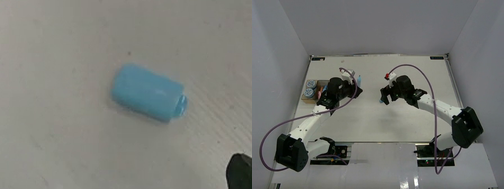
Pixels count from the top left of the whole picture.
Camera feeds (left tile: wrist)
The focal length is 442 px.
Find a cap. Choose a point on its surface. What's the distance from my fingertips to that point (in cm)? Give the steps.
Where the fingertips would meet: pixel (98, 162), depth ≈ 14.9 cm
Cap: pixel (150, 91), depth ≈ 26.0 cm
Forward = object depth − fingertip depth = 26.0 − 14.9 = 11.1 cm
Right of the fingertips ≈ 2.6 cm
Down from the fingertips ≈ -2.9 cm
Straight-line distance = √(forward² + right² + down²) = √(11.1² + 2.6² + (-2.9)²) = 11.8 cm
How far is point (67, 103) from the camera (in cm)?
28.4
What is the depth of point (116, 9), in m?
0.284
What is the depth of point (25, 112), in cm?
28.7
